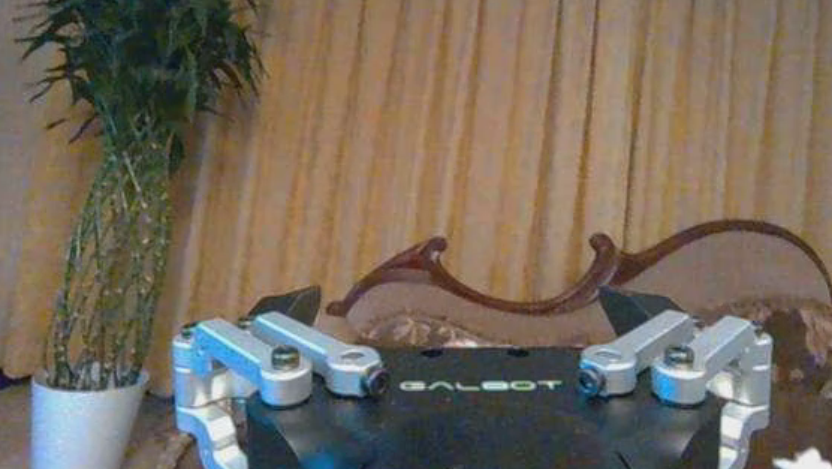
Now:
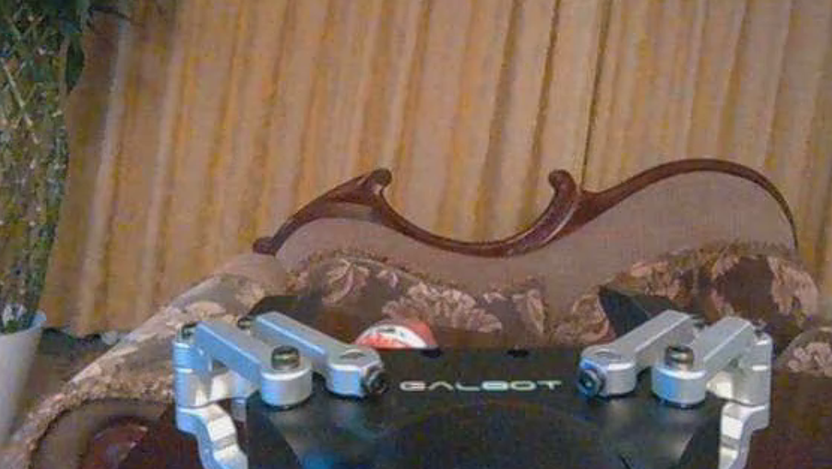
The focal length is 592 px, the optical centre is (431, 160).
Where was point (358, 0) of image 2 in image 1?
[411, 88]
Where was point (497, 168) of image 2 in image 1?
[543, 234]
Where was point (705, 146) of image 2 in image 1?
[739, 208]
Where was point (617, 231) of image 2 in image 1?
[656, 289]
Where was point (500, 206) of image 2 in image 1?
[547, 269]
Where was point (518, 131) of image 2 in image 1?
[561, 199]
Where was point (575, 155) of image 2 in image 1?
[615, 220]
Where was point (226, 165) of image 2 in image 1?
[297, 238]
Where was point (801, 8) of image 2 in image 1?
[824, 74]
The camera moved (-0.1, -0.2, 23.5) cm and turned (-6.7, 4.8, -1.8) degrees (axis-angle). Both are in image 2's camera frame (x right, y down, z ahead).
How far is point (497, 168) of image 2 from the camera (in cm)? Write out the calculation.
In image 1: (543, 234)
Lens distortion: small
With the camera's turn undone = (543, 234) rotated by (6.7, -4.8, 1.8) degrees = (490, 167)
Disparity in x = 490 - 497 = -7 px, too small to triangulate
Estimated depth ≈ 233.0 cm
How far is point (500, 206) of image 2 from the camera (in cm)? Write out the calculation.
In image 1: (547, 269)
Lens distortion: small
With the camera's turn undone = (547, 269) rotated by (6.7, -4.8, 1.8) degrees = (493, 200)
Disparity in x = 493 - 500 = -7 px, too small to triangulate
Estimated depth ≈ 232.3 cm
